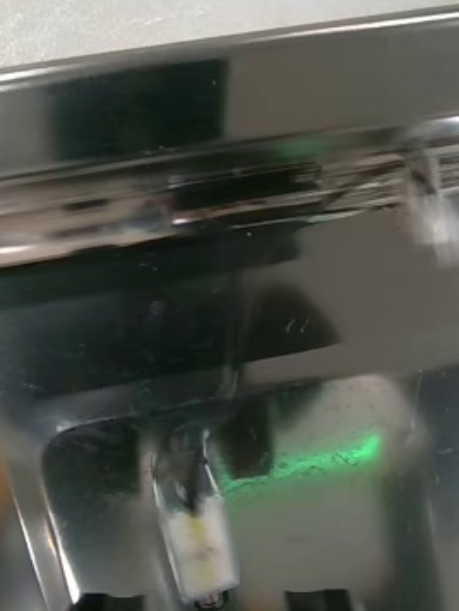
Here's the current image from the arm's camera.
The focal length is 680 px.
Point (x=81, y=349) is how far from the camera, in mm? 114
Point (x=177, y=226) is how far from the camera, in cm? 11
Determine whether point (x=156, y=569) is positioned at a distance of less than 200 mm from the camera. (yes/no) yes
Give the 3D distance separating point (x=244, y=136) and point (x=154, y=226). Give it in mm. 35
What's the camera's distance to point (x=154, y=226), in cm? 11
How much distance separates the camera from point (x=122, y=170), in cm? 8
